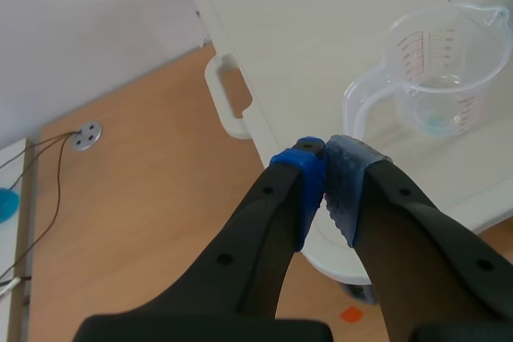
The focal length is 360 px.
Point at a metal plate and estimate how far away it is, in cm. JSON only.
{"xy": [89, 135], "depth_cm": 77.3}
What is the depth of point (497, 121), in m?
0.33
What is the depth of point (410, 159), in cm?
32.9
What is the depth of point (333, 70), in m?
0.41
